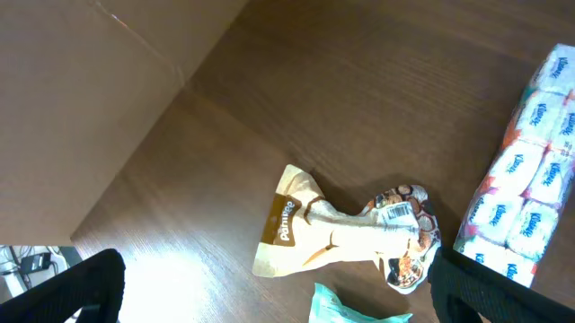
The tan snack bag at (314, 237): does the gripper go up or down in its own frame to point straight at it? down
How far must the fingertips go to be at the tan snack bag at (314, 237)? 27.4 cm
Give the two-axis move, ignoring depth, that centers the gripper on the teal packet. right: 4.4 cm; down: 23.2 cm
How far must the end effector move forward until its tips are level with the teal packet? 15.8 cm
